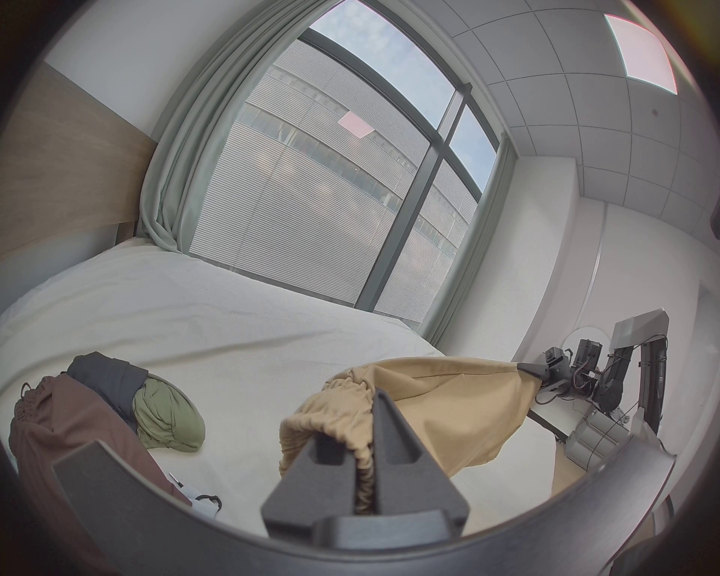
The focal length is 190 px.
sensor-to-pixel column 525, row 309 distance	1.52 m
pixel column 374, row 155 depth (from camera)	1.26 m
pixel column 335, row 143 camera range	1.09 m
estimated depth of pixel column 220, row 430	0.23 m
pixel column 374, row 155 ↔ pixel column 220, row 430 distance	1.62 m
